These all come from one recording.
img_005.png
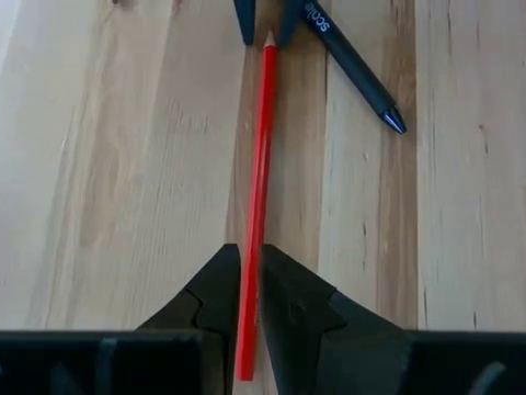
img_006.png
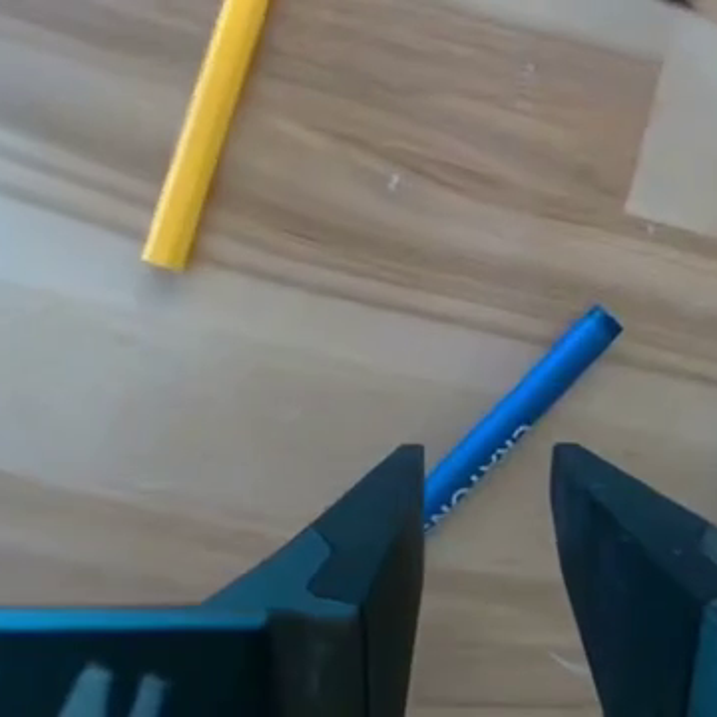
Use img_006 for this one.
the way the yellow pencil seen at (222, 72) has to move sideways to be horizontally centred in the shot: right.
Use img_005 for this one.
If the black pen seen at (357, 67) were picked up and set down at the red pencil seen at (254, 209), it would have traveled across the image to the left.
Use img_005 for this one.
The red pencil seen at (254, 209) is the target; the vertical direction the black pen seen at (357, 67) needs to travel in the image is down.
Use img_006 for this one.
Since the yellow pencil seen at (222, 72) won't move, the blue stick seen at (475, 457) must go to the left in the image to meet it.
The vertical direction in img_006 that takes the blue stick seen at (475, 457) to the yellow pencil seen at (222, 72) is up.
